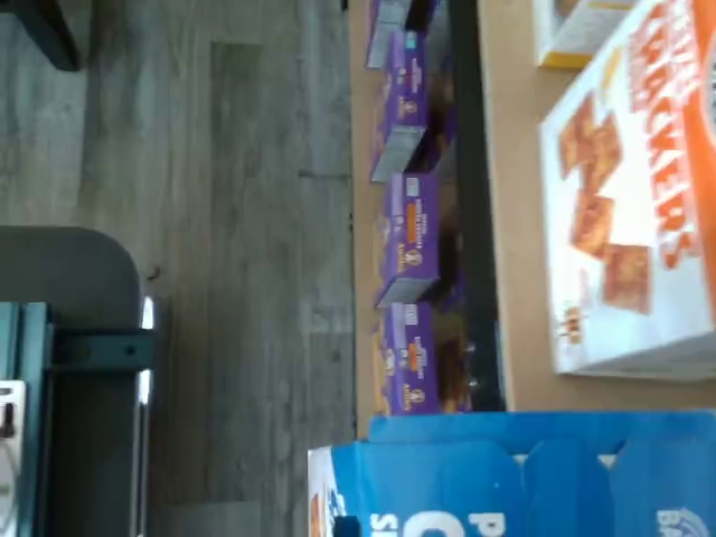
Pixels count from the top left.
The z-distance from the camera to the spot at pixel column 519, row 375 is 34.4 cm.
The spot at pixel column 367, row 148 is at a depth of 110.1 cm.
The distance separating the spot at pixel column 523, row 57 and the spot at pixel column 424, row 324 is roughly 46.5 cm.
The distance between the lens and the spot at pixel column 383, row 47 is 105.6 cm.
